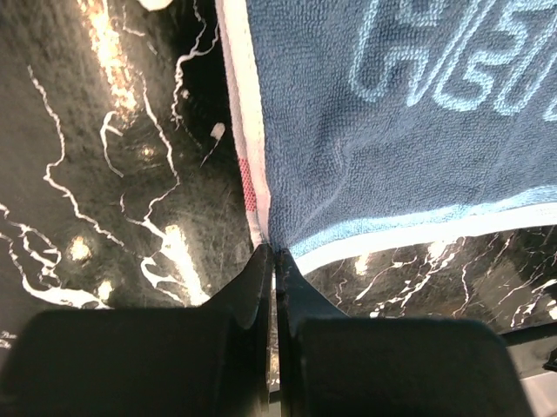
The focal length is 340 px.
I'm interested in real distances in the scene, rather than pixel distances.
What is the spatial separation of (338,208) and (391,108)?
0.163ft

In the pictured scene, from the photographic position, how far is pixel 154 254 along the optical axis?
16.7 centimetres

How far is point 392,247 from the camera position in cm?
18.5

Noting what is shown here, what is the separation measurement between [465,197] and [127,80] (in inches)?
6.28

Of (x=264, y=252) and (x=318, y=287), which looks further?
(x=318, y=287)

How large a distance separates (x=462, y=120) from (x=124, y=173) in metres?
0.140

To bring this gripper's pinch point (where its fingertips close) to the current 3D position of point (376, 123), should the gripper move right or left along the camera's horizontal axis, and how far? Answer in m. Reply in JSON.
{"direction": "right", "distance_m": 0.039}

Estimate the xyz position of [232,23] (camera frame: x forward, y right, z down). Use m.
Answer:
(0.101, -0.014, -0.057)

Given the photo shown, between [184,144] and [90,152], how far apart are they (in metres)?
0.034

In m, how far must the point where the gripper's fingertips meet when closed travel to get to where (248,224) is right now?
0.020

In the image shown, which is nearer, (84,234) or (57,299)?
(84,234)

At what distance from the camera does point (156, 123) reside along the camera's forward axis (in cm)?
12.4

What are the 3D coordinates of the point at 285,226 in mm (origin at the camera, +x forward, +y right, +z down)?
(143, 2, 6)

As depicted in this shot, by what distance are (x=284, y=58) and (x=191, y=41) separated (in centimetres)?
3.0

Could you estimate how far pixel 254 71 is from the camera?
11.0cm

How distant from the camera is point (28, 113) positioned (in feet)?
0.368

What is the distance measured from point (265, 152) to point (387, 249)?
0.115 meters

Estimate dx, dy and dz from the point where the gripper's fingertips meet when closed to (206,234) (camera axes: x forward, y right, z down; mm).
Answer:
(16, -34, -8)

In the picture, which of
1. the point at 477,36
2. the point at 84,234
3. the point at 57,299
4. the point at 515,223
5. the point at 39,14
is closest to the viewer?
the point at 39,14

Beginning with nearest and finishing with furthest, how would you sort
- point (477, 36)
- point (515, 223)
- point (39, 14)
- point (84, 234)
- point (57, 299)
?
point (39, 14) → point (477, 36) → point (84, 234) → point (57, 299) → point (515, 223)

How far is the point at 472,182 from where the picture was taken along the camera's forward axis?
0.165 metres

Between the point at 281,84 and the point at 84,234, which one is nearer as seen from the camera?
the point at 281,84

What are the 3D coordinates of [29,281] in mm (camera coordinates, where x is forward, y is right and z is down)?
(161, -120, 34)

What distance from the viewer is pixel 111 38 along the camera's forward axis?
0.339 ft

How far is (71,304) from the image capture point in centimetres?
17.8

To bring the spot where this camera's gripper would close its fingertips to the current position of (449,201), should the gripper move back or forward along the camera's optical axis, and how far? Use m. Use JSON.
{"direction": "forward", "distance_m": 0.021}

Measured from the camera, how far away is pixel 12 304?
16.9 cm
